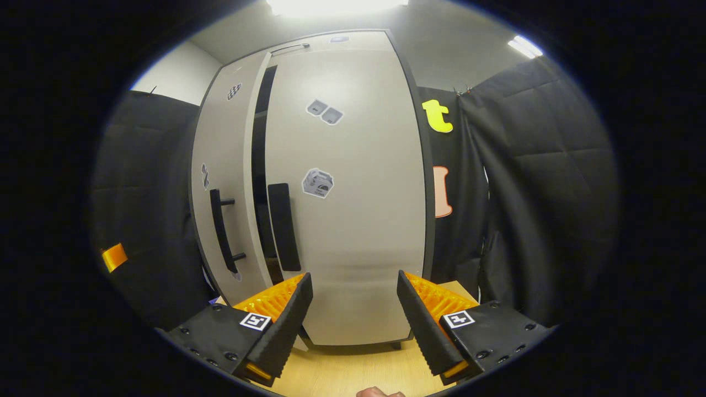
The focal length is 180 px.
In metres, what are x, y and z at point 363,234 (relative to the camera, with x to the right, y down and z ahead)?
(0.016, 0.054, 0.264)

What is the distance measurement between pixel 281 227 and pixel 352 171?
0.13 metres

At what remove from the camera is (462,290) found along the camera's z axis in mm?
634

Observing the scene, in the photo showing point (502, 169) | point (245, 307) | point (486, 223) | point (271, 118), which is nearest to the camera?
point (245, 307)

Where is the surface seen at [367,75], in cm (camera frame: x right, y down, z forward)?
(2.4, -25.6, 23.6)

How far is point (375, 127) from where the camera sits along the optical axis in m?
0.25

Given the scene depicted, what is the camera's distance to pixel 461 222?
0.90 meters

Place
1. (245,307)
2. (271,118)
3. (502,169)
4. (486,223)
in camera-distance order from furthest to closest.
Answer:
(486,223) > (502,169) > (271,118) > (245,307)

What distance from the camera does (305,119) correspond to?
232 mm

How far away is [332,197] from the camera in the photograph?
0.827 feet

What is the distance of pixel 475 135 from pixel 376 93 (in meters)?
0.96

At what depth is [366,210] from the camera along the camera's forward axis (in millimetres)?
260

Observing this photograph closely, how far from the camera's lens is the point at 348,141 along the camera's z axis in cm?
24.6

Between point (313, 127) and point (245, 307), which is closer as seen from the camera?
point (245, 307)

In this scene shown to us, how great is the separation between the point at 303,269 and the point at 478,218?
3.266 ft

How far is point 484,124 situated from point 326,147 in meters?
1.01

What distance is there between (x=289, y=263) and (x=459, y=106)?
135.1cm

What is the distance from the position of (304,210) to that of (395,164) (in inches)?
6.11

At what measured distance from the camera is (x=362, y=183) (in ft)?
0.84

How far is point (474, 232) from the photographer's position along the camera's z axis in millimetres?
852

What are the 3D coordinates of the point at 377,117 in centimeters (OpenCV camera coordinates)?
(3.8, -15.2, 24.7)

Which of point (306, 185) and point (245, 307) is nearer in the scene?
point (245, 307)

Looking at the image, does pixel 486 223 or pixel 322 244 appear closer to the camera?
pixel 322 244
